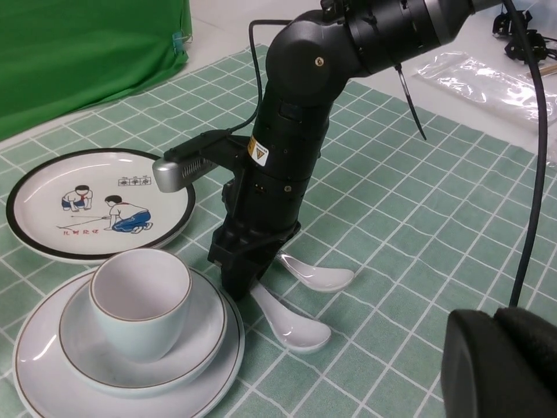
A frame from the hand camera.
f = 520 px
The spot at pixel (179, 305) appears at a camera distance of 38.1 cm.
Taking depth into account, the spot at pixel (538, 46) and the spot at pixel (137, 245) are 93.0 cm apart.
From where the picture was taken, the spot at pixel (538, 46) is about 106.6 cm away.
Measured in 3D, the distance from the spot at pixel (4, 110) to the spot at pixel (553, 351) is 70.0 cm.
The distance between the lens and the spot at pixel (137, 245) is 53.9 cm.
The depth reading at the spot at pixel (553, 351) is 9.1 cm.
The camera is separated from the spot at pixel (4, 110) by 65.7 cm.
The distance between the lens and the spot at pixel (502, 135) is 81.9 cm.
